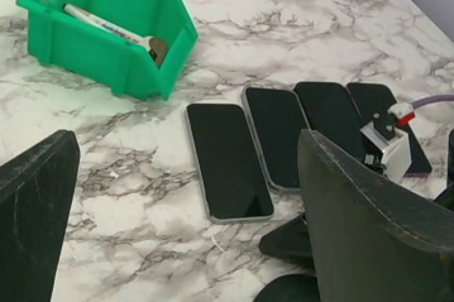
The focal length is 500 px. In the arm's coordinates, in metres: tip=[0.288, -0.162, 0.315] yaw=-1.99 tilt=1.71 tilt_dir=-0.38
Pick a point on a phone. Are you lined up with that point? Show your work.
Phone: pixel (233, 180)
Where the gripper would land if lowered straight down: below the picture
Offset right in the picture ≈ 0.111 m
Offset up in the picture ≈ 0.213 m
Picture right, in the arm's axes = (cos(yaw), sin(yaw)) = (cos(-1.99), sin(-1.99)) = (-0.407, -0.913)
Picture up, in the arm's axes = (-sin(yaw), cos(yaw)) = (0.913, -0.407)
Move = offset right × picture right + offset up × picture up = 0.111 × (-0.407, -0.913) + 0.213 × (0.913, -0.407) = (0.149, -0.188) m
Goal = tip + move = (0.288, -0.162) + (0.149, -0.188) = (0.437, -0.350) m
Length of the move = √(0.149² + (-0.188)²) = 0.240 m
Lined up (within 0.02 m)? 0.240 ≥ 0.02, so no
